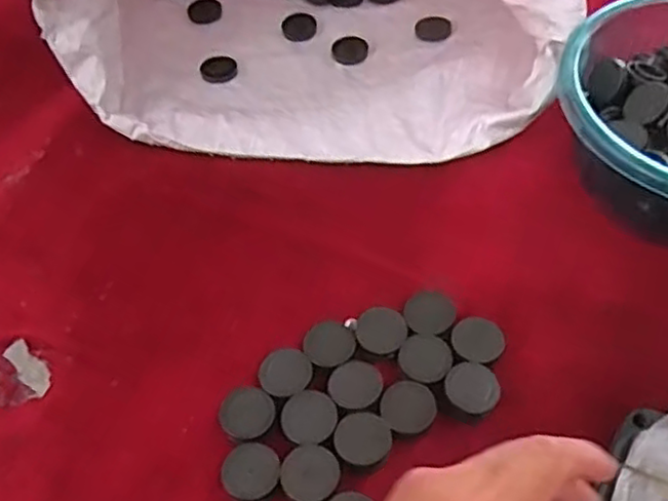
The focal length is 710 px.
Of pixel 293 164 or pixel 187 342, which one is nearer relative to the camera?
pixel 187 342

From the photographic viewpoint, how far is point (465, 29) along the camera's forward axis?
0.651 metres

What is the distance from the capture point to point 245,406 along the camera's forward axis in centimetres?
43.0

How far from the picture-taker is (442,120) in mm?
574

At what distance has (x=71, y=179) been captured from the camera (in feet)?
1.842

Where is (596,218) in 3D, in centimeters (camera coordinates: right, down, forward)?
(19.0, -2.3, 51.1)

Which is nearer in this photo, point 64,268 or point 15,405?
point 15,405

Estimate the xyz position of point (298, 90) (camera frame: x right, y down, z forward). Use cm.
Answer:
(-3.1, -13.7, 60.8)

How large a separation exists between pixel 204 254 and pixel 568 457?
297 mm

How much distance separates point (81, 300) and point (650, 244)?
0.403 metres

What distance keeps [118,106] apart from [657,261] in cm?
43.6

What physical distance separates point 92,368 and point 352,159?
9.62 inches

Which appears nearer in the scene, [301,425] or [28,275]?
[301,425]

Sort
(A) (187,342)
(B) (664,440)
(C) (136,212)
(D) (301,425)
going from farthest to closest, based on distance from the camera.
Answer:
(C) (136,212) > (A) (187,342) > (D) (301,425) > (B) (664,440)

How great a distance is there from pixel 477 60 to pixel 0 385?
45.7 cm

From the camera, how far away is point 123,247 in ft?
1.697

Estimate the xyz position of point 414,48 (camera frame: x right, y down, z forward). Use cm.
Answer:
(7.3, -18.3, 64.2)

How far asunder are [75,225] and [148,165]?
74mm

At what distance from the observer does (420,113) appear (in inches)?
22.75

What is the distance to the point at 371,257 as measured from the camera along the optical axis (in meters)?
0.501

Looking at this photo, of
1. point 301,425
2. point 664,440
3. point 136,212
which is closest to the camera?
point 664,440

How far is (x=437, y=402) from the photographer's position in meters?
0.425

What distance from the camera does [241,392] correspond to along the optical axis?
43.7 cm
